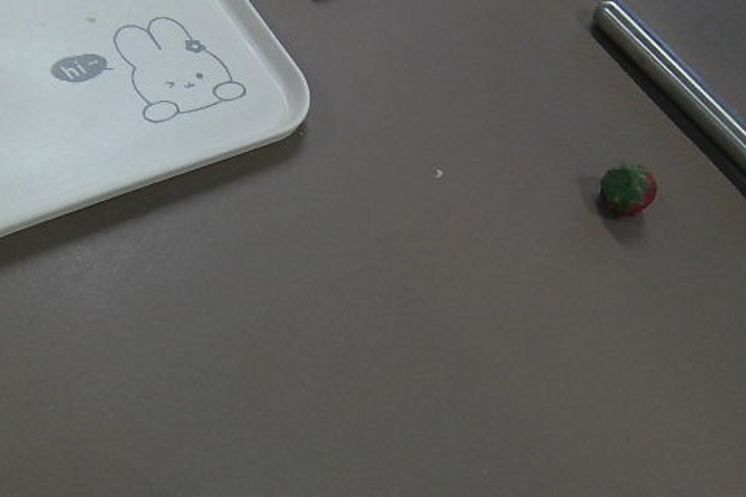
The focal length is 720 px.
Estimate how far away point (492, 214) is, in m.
0.411
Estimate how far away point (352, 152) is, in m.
0.397
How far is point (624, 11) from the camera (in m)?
0.516
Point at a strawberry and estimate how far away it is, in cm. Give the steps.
Location: (629, 186)
Opposite edges: (629, 164), (629, 214)
Apparent size = 214 − 164 = 50 px
Real size ≈ 2.9 cm
Depth = focal length × real size ÷ apparent size = 720 × 2.9 ÷ 50 = 41.8 cm
